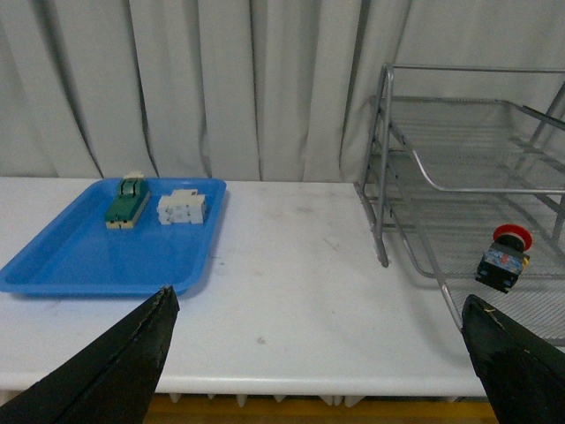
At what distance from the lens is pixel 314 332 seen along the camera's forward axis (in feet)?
1.374

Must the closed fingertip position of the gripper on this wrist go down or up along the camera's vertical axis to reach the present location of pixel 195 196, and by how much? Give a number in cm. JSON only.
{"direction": "up", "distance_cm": 5.8}

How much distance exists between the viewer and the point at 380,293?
18.73 inches

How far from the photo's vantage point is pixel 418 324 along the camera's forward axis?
1.411 ft

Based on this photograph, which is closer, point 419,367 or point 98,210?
point 419,367

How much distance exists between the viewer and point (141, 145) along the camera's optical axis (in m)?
0.714

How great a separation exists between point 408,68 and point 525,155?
260 millimetres

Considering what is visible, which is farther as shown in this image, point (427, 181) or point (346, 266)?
point (346, 266)

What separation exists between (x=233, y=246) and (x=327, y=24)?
39.7cm

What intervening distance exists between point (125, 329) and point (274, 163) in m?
0.670

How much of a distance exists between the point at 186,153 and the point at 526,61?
64.8cm

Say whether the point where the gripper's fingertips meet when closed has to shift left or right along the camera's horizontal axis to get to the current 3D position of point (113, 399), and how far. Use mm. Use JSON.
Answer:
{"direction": "left", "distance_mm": 43}

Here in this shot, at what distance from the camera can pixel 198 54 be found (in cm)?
61.8

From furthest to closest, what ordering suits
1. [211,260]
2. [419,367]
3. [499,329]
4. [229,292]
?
1. [211,260]
2. [229,292]
3. [419,367]
4. [499,329]

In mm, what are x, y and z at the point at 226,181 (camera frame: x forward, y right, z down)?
(765, -121, -77)

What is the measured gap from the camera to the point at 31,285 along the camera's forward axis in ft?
1.447

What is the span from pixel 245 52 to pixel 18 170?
568 mm

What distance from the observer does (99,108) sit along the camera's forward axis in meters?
0.670

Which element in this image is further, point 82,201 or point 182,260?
point 82,201

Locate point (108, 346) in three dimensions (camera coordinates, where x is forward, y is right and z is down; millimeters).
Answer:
(73, -37, 27)

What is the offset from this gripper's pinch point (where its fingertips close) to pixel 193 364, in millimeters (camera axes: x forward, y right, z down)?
(277, -104, 137)

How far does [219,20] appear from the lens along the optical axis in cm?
57.9

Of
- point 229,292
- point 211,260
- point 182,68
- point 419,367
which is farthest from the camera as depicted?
point 182,68

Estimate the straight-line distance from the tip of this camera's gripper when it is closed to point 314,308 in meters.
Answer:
0.366

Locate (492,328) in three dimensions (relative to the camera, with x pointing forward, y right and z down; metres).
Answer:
(0.085, 0.051, 0.027)

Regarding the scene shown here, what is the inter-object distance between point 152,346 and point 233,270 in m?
0.436

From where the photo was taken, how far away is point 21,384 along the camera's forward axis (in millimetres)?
360
